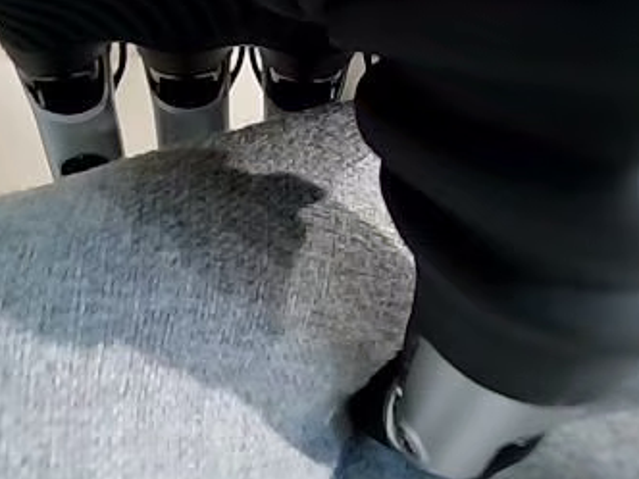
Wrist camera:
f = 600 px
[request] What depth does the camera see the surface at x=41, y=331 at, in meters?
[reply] 0.087 m
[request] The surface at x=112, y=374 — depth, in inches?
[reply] 3.4 in
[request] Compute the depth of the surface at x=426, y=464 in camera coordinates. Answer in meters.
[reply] 0.100 m
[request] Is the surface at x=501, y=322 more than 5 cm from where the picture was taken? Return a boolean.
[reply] True
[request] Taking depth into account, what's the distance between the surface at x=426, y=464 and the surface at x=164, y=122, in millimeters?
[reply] 112 mm
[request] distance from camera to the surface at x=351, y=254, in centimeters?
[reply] 11.1 cm
